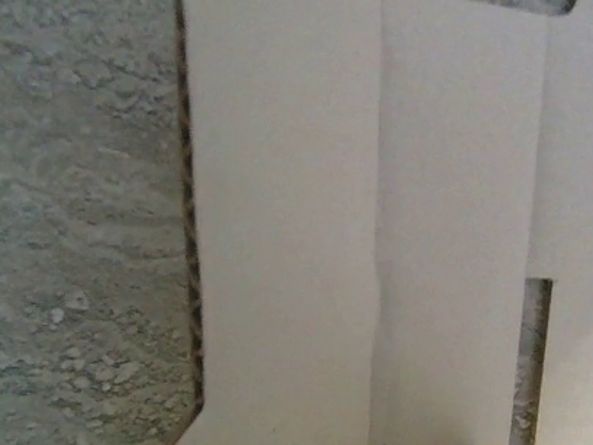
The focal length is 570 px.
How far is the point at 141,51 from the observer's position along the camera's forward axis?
78 mm

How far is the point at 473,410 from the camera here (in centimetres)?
9.2

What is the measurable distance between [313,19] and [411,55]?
0.015 m

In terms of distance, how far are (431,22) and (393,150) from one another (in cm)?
1.8

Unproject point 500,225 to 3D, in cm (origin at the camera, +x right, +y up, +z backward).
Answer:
(3.2, 0.0, -8.6)

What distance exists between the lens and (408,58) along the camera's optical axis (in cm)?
8.0

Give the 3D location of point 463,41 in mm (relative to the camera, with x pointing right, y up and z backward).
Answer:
(24, 26, -81)

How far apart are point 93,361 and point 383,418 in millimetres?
45

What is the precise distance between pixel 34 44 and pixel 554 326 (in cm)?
8.7

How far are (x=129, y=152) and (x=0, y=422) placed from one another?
0.044 m

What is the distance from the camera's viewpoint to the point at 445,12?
8.1 centimetres

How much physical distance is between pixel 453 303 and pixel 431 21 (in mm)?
42

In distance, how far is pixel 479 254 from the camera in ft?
0.284

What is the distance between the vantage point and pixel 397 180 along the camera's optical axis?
82 mm

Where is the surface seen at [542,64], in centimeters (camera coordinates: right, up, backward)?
(3.7, 2.4, -8.3)

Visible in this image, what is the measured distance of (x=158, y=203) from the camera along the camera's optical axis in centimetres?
8.2

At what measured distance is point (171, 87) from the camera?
80 millimetres

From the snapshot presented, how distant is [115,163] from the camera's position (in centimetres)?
8.1
